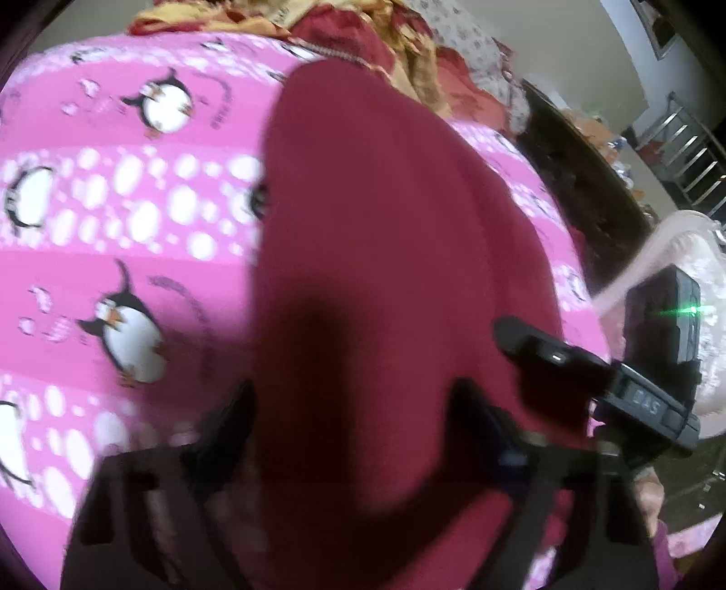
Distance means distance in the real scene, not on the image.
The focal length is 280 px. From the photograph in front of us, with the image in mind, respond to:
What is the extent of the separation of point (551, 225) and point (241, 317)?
420mm

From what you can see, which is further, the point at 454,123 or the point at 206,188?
the point at 454,123

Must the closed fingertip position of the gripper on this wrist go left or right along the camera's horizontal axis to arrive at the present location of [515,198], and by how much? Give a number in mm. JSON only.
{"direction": "right", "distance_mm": 217}

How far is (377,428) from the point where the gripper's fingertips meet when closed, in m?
0.050

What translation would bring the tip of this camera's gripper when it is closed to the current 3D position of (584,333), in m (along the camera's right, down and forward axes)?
(0.295, 0.004, 0.146)

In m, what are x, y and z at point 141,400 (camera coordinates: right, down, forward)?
(-0.090, 0.040, 0.085)

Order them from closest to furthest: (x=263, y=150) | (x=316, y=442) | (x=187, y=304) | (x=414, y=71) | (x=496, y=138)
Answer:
(x=316, y=442), (x=187, y=304), (x=263, y=150), (x=496, y=138), (x=414, y=71)

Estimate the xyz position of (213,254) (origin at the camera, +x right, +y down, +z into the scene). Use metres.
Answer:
(-0.069, -0.023, 0.118)

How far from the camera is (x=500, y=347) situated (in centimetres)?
12.5

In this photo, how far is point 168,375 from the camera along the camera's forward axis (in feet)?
0.308

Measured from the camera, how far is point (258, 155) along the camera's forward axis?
0.133 metres

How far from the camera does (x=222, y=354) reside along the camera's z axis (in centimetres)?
10.6

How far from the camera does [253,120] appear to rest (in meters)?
0.132

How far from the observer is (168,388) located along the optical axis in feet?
0.303

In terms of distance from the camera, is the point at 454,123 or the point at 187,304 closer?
the point at 187,304

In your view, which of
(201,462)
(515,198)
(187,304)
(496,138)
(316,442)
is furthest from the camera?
(496,138)

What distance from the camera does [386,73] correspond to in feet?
1.540

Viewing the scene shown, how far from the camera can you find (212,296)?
0.372 ft

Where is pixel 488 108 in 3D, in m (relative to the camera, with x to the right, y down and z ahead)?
(0.390, -0.592, 0.621)

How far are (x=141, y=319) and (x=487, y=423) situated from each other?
14.5 cm

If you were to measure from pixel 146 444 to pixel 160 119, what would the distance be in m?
0.173

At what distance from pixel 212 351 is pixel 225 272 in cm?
3.7

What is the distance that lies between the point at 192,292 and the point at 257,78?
15.9cm

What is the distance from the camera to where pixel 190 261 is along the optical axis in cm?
11.4

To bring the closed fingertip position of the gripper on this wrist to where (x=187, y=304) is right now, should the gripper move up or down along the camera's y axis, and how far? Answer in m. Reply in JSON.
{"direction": "up", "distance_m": 0.034}

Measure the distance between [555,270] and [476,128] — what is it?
0.281 metres

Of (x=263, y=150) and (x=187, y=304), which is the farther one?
(x=263, y=150)
